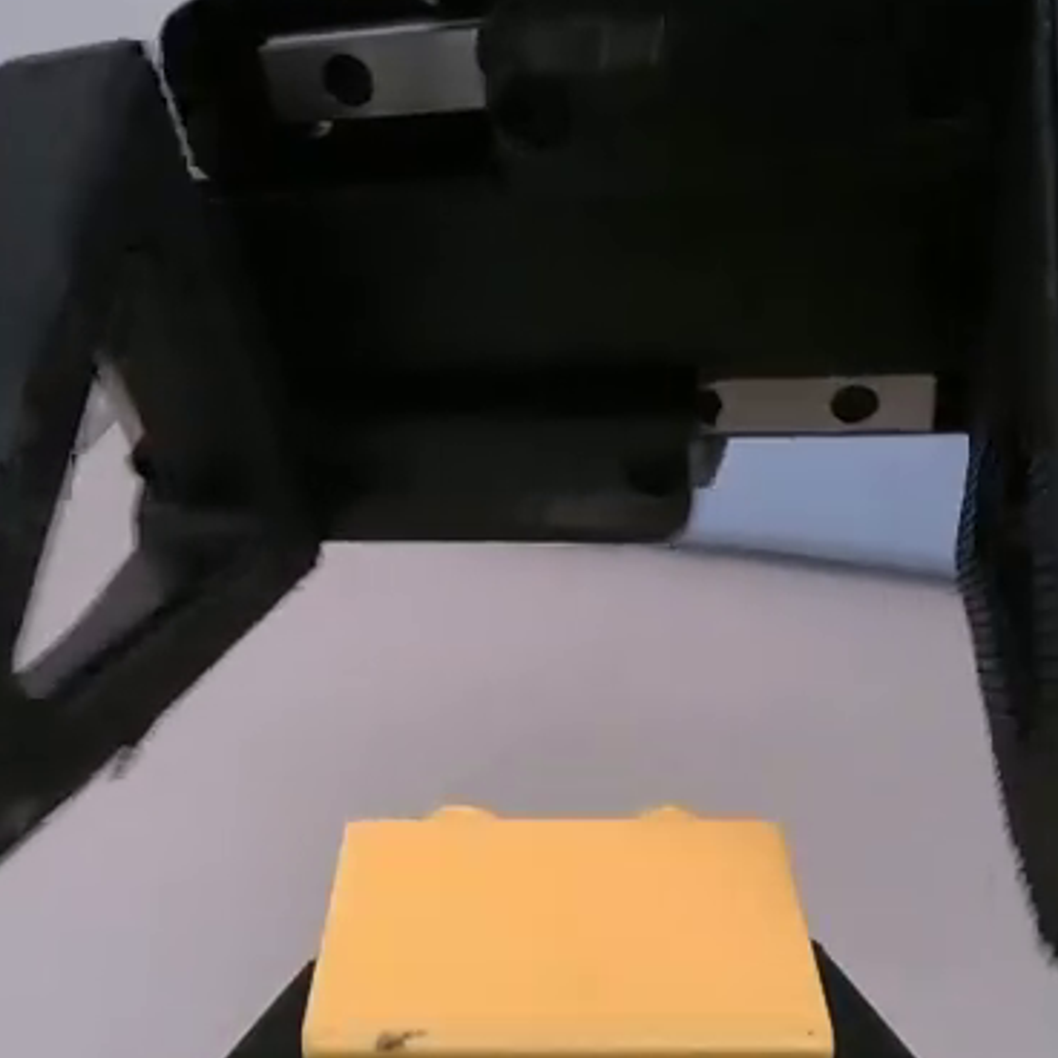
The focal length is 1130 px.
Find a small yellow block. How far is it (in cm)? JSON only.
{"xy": [567, 1036], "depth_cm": 6.6}
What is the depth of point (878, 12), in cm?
10.4
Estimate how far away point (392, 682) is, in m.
0.432
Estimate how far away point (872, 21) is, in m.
0.104
